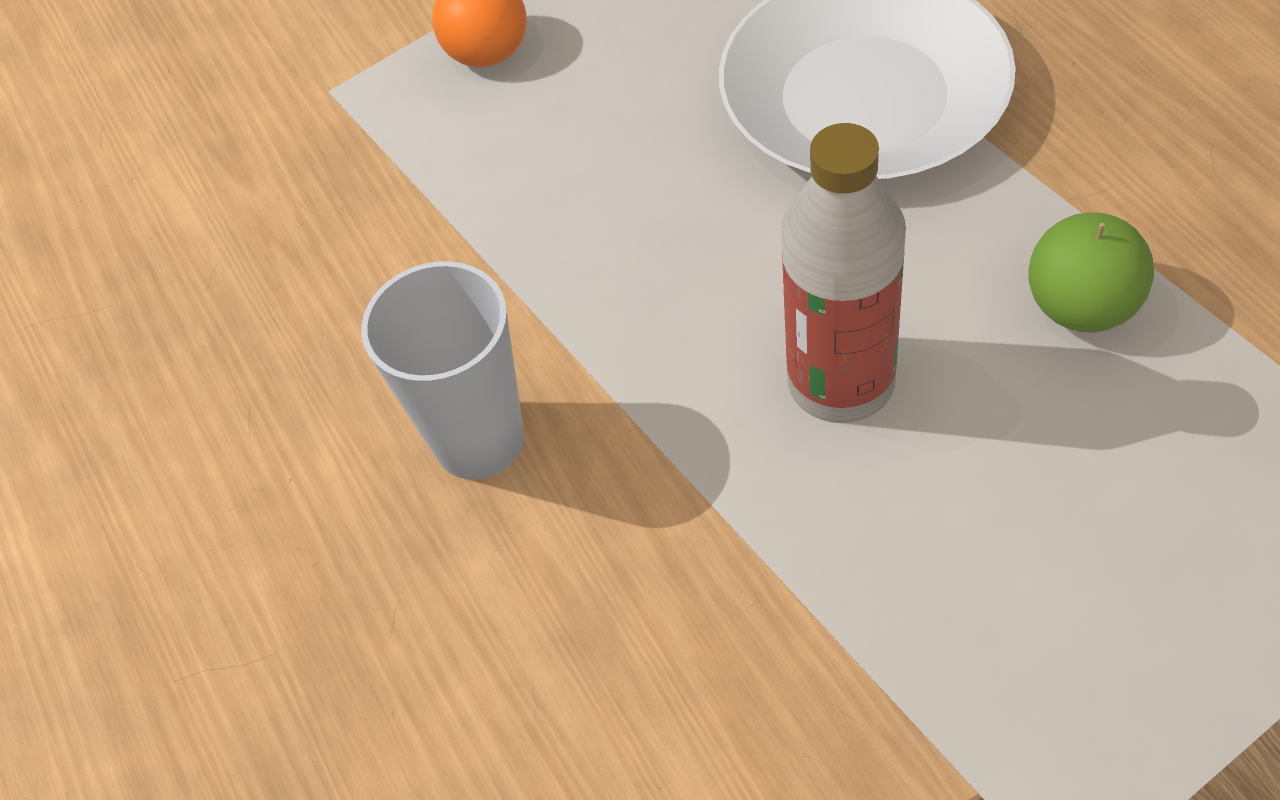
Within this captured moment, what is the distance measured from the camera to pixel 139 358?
86.1 centimetres

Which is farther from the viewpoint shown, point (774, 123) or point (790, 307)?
point (774, 123)

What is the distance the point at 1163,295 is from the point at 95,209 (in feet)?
2.110

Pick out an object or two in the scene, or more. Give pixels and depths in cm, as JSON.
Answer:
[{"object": "plate", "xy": [868, 77], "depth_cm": 91.5}, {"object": "bottle", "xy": [842, 280], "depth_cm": 68.3}]

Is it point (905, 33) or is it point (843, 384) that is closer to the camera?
point (843, 384)

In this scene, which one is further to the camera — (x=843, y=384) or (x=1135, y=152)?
(x=1135, y=152)

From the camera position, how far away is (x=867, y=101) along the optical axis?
2.966ft

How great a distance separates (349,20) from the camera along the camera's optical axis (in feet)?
3.283

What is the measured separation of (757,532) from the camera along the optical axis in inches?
29.74

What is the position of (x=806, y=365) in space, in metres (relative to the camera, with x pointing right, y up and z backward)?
(0.085, 0.018, -0.753)

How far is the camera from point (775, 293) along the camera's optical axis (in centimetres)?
83.7

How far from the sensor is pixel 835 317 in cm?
70.7

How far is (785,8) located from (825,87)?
0.062 meters

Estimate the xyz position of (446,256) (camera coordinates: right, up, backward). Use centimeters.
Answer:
(-11.5, 8.5, -87.8)

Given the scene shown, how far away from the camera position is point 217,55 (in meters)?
0.996

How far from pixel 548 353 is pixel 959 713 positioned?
300mm

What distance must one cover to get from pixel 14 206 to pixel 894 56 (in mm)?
564

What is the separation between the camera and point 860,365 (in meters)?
0.742
